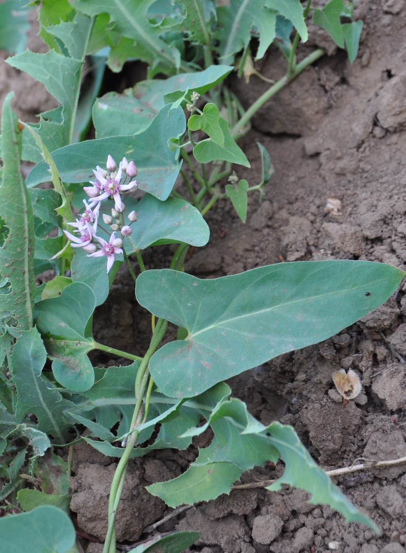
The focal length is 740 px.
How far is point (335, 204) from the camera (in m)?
0.248
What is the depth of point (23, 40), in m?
0.335
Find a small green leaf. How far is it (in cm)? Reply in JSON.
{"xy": [149, 101], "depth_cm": 26.1}
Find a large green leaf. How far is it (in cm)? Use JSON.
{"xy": [246, 454], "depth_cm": 19.2}
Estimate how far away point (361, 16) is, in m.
0.262
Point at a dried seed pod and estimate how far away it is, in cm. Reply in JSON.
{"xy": [347, 384], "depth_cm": 21.2}
